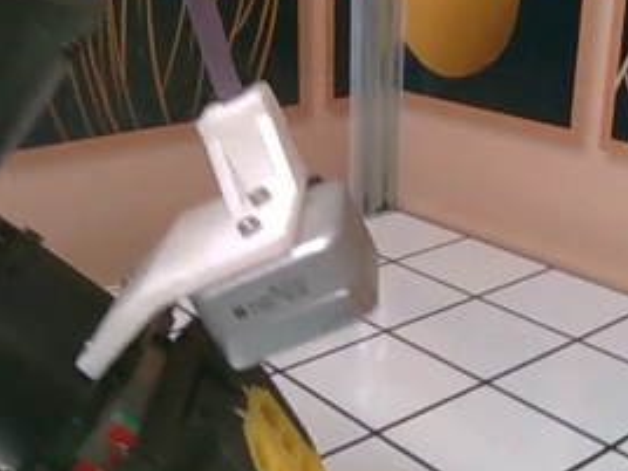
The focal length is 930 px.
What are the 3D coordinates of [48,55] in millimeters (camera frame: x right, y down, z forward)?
(-63, -42, 216)

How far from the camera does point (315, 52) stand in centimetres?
94.7

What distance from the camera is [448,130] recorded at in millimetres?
945

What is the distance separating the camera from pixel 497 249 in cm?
86.5

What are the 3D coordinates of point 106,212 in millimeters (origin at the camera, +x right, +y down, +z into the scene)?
(-189, -21, 839)

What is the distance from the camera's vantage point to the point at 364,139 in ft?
3.29

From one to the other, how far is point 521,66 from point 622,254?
194mm

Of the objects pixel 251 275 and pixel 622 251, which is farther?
pixel 622 251

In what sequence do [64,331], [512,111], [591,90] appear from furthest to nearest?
[512,111]
[591,90]
[64,331]

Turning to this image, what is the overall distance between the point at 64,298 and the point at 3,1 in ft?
0.28

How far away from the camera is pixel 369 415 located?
588 millimetres

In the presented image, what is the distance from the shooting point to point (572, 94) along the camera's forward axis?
0.82 m

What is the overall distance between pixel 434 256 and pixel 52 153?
0.35m

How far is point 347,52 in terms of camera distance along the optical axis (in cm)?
97.2

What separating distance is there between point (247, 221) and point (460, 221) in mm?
758

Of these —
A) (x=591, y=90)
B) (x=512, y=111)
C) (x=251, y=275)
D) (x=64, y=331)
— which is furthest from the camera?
(x=512, y=111)

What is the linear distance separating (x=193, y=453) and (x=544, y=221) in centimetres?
67.8

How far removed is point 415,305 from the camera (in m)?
0.75

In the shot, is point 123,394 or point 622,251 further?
point 622,251

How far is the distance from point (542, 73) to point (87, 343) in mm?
678

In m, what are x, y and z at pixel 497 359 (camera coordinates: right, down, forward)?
(0.130, 0.088, 0.660)

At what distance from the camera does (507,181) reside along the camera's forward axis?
0.90m
